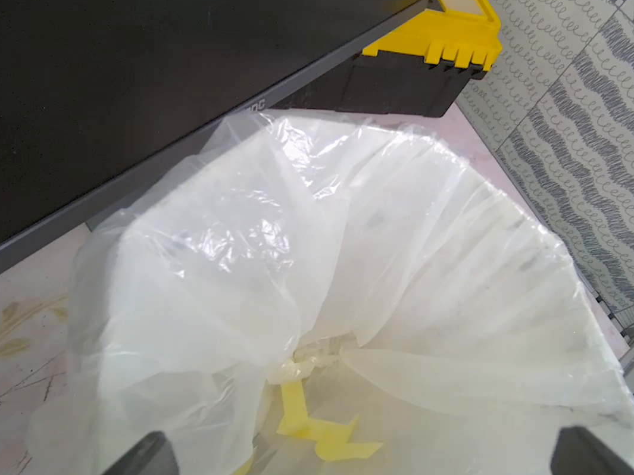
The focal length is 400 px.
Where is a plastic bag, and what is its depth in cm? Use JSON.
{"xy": [323, 238], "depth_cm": 20.8}
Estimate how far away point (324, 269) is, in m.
0.214
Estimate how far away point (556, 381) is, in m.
0.209
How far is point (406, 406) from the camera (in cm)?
29.3
